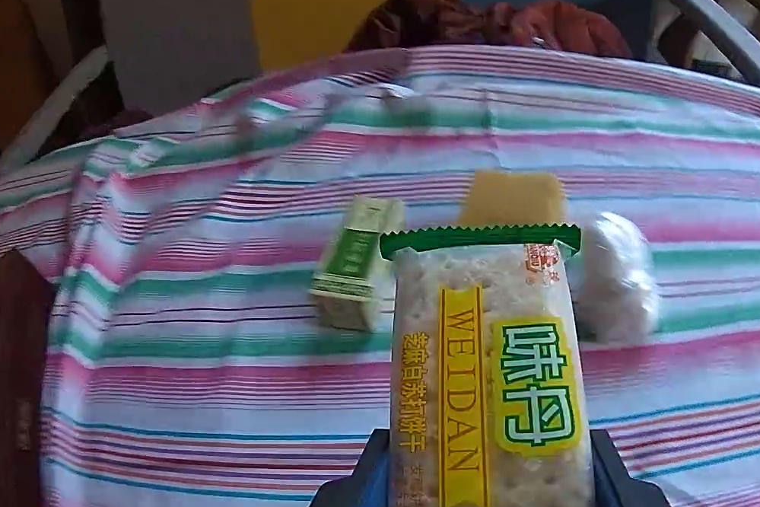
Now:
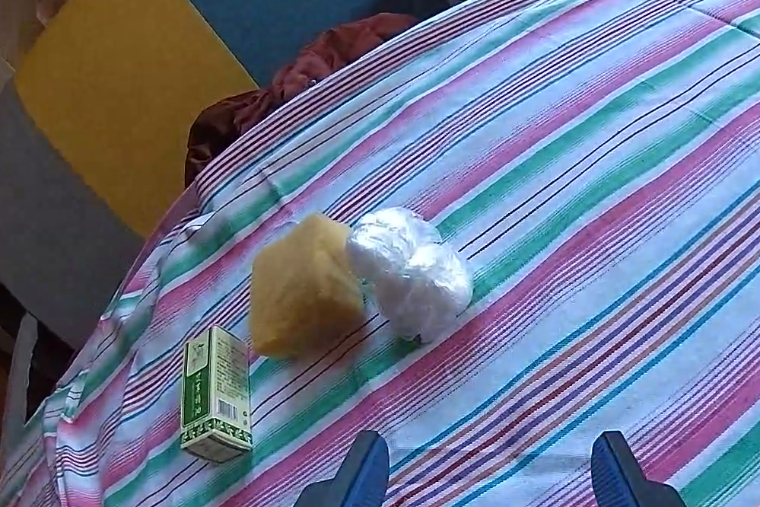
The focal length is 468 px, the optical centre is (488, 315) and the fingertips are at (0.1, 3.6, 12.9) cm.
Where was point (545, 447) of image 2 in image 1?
[662, 473]
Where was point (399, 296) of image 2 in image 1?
[609, 295]
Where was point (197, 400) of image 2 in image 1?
[353, 258]
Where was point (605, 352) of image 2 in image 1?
[724, 429]
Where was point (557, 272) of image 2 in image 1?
[714, 351]
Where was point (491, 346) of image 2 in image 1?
[650, 376]
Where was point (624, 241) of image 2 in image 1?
out of view
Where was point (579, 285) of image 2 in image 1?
[726, 370]
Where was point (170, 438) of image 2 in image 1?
[270, 267]
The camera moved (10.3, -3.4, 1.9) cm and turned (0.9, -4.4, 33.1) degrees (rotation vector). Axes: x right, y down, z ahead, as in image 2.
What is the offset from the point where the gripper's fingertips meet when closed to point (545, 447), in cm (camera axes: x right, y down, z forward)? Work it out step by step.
Same point in image 1: (662, 473)
Lens distortion: too large to triangulate
Estimated depth ≈ 17.5 cm
Right of the camera ≈ 2.2 cm
Down from the camera ≈ 5.1 cm
Offset = (right, down, depth) - fingertips = (2.2, 5.1, 17.5) - (0.1, 3.6, 12.9) = (2.1, 1.5, 4.6) cm
Would the fingertips close on that exact spot? no
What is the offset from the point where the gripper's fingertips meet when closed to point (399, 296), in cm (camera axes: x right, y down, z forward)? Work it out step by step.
Same point in image 1: (609, 295)
Lens distortion: small
Corrected for the turn = (609, 295) rotated by (-0.9, 4.4, -33.1) degrees = (617, 227)
Disparity in x = 617 - 399 = 218 px
Pixels from centre = 617 - 488 = 129 px
Depth = (focal length * move right - pixels from centre * move ahead) / disparity = (468 * 10.3 - 129 * 1.9) / 218 = (4820.4 - 245.1) / 218 = 4575.3 / 218 = 21.0 cm
Right of the camera = (x - centre x) * depth / focal length = (399 - 488) * 21.0 / 468 = -4.0 cm
Down from the camera = (y - centre y) * depth / focal length = (296 - 315) * 21.0 / 468 = -0.9 cm
Offset = (right, down, depth) - fingertips = (-4.0, -0.9, 21.0) - (0.1, 3.6, 12.9) = (-4.1, -4.5, 8.1) cm
Would the fingertips close on that exact spot? no
